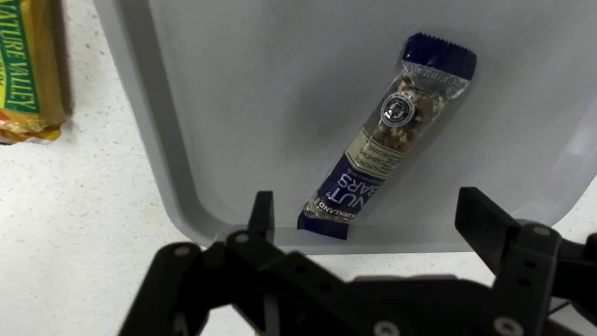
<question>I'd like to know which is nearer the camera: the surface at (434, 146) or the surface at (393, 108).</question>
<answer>The surface at (393, 108)</answer>
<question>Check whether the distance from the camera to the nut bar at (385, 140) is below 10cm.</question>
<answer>No</answer>
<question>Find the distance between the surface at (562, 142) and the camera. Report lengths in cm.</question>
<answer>23.8cm</answer>
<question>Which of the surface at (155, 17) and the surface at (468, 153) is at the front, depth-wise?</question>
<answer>The surface at (155, 17)</answer>
